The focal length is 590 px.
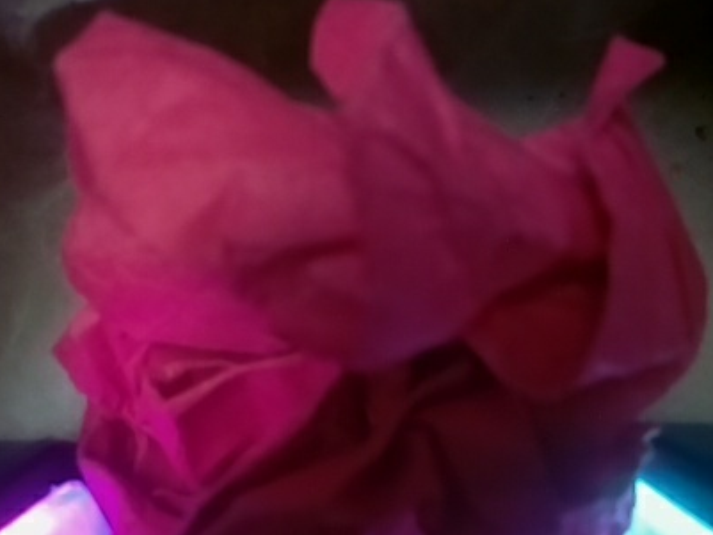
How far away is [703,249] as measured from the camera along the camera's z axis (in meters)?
0.077

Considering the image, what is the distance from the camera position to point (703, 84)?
85 mm

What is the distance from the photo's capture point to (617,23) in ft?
0.283

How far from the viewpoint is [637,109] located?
8.4 cm

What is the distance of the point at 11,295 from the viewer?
6.2cm

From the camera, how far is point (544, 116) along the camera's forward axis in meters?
0.083

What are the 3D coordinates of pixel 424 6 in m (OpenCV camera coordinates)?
(0.009, -0.036, 0.080)

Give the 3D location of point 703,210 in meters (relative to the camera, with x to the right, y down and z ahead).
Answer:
(0.046, -0.008, 0.079)

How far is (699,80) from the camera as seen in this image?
85 millimetres

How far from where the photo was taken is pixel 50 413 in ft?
0.196

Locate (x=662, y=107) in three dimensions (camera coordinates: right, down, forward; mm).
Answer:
(43, -23, 84)

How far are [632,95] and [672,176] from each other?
0.044 ft

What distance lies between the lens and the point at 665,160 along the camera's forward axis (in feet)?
0.266
